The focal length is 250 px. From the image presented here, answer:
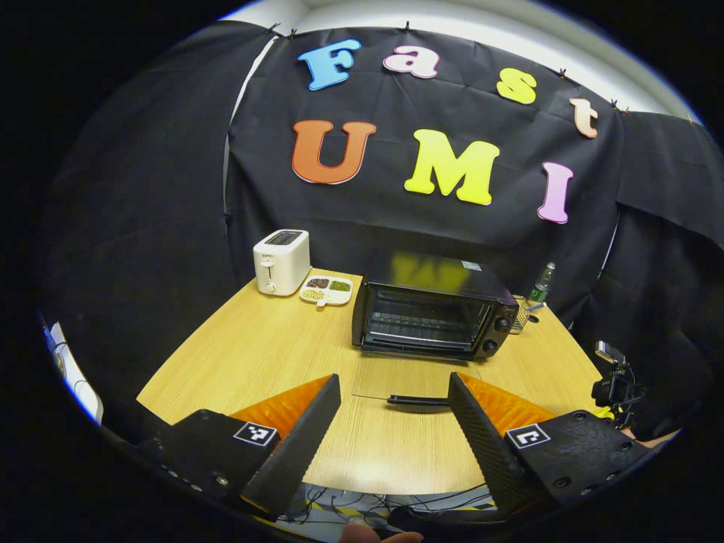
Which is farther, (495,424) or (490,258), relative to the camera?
(490,258)

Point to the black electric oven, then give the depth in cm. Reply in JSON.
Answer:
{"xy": [434, 311], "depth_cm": 55.1}

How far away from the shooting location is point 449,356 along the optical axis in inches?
17.87

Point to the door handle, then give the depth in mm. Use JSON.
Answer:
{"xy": [415, 400], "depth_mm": 333}

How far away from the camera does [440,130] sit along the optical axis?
710mm

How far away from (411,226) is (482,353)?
0.574m

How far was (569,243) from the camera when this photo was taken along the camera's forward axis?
740mm

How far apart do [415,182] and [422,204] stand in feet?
0.328

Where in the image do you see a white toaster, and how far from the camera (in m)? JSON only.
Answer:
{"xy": [282, 261], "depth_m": 0.605}

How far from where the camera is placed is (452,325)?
0.509 meters

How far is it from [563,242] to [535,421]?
3.455 feet

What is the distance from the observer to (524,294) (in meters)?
0.871

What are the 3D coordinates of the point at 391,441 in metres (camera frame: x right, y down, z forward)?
(0.032, 0.302, 0.287)

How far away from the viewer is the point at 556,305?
0.854 m

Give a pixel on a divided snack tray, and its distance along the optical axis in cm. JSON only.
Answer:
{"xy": [326, 289], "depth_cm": 67.7}

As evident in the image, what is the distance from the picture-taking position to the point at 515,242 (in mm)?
800

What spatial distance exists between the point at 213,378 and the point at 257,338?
6.08 inches

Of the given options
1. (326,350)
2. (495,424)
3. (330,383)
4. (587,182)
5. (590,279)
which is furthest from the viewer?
(590,279)

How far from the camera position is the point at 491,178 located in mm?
749

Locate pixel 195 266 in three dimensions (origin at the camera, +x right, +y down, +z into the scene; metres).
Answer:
(-0.599, -0.024, 0.709)

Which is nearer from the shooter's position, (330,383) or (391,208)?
(330,383)
